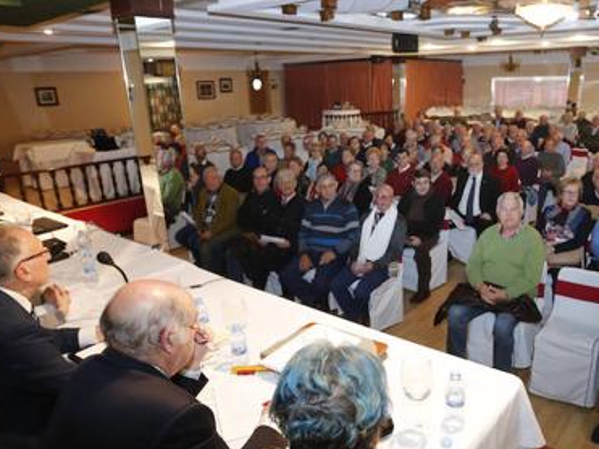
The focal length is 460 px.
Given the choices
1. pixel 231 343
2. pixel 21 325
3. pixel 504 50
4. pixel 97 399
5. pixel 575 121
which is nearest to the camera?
pixel 97 399

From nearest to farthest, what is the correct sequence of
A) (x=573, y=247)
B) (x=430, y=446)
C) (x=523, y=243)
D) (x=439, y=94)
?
(x=430, y=446), (x=523, y=243), (x=573, y=247), (x=439, y=94)

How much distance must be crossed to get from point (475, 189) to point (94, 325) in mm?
3894

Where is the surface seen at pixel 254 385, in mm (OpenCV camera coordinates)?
(-170, 653, 1929)

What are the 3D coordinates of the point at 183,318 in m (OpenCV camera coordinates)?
(-0.32, 0.27, 1.39)

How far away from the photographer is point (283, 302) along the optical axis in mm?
2636

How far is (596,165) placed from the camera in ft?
14.4

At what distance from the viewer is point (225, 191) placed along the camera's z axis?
500cm

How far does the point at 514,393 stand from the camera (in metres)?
1.68

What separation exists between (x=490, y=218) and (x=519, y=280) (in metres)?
1.82

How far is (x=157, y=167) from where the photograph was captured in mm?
3744

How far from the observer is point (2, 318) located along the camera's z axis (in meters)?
1.78

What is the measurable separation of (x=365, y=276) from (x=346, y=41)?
21.3ft

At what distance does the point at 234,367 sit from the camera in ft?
6.70

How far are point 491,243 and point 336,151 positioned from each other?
4535mm

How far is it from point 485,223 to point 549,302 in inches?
66.8

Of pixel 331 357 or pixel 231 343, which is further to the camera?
pixel 231 343

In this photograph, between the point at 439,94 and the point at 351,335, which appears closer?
the point at 351,335

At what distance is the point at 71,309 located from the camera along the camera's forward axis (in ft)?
9.26

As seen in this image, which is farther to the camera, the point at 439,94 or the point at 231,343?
the point at 439,94

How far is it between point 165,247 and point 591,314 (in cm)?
329

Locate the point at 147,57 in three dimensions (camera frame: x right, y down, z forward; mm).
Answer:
(-1000, -1140, 3409)

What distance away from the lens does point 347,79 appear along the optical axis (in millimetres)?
14770
